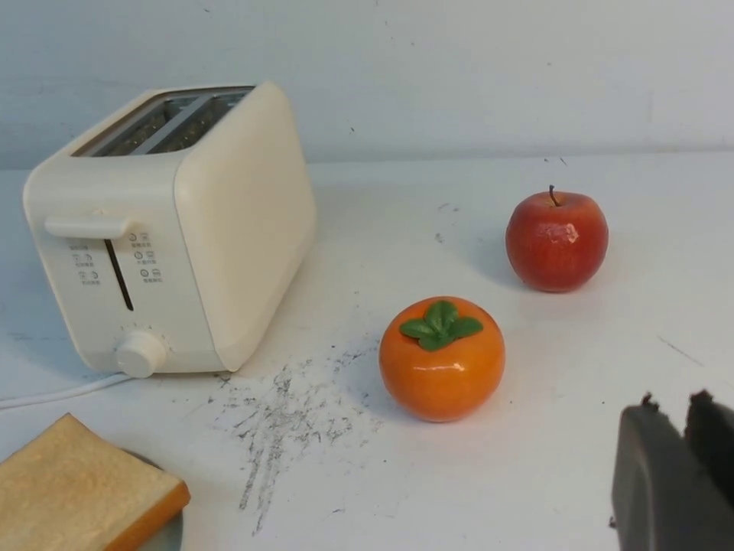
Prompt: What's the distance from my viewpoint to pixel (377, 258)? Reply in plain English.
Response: Pixel (377, 258) lies at roughly 65 centimetres from the camera.

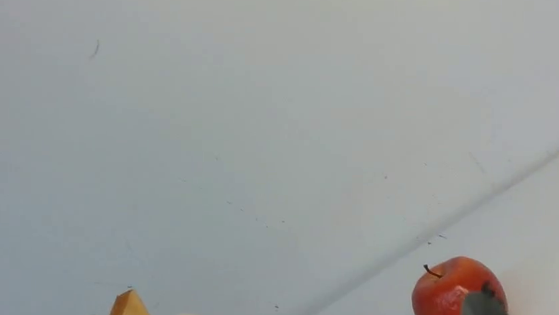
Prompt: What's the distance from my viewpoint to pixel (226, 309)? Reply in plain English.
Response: Pixel (226, 309) lies at roughly 87 centimetres from the camera.

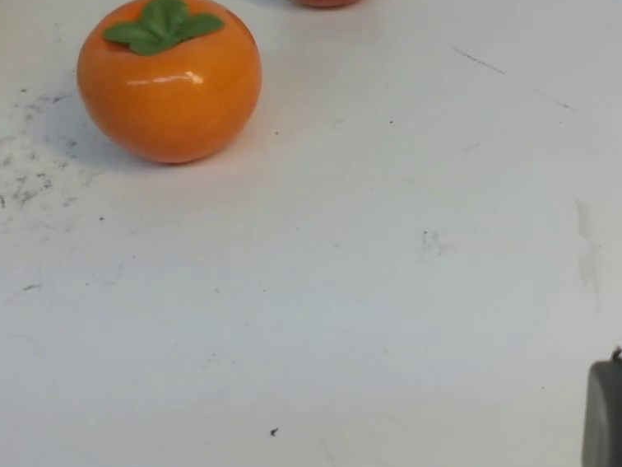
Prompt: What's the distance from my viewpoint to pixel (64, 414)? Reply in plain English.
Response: Pixel (64, 414) lies at roughly 27 centimetres from the camera.

